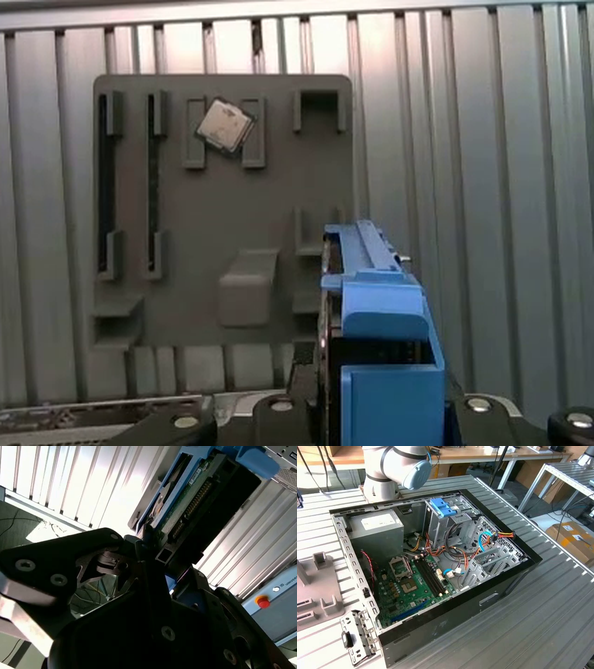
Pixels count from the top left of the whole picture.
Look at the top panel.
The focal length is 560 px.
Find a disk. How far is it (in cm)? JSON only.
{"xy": [380, 334], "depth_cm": 11.6}
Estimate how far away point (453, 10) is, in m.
0.473
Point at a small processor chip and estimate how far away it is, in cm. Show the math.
Pixel: (226, 124)
Edges: (205, 115), (245, 138)
Size in pixels = sqrt((245 - 205)^2 + (138 - 115)^2) = 46 px
Real size: about 3.6 cm
Depth = focal length * real size / size in pixels = 560 * 3.6 / 46 = 43.8 cm
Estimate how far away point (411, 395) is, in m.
0.111
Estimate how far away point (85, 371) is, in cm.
45.3
